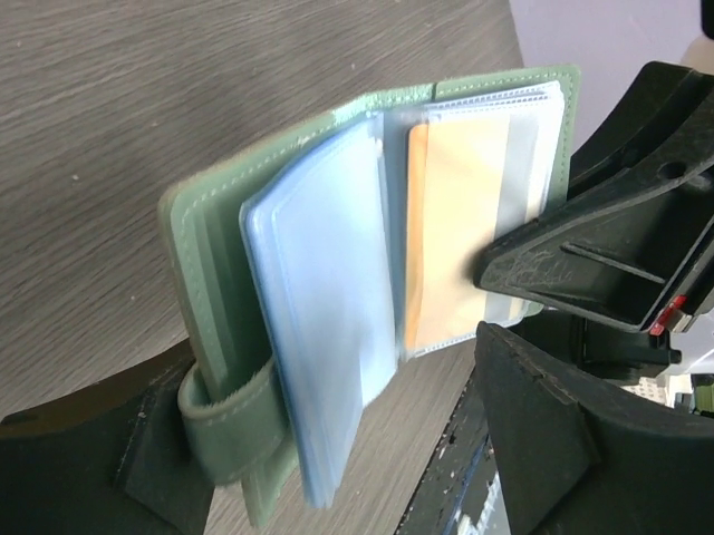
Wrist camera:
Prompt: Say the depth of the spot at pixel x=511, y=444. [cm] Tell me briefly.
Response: It's roughly 11.2 cm from the lens.

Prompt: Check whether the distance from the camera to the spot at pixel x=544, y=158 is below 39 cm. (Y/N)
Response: Y.

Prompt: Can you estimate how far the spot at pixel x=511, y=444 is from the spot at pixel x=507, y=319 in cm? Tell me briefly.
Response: Around 8.8 cm, point to point.

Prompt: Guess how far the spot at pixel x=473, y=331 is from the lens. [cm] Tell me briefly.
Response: Roughly 18.9 cm.

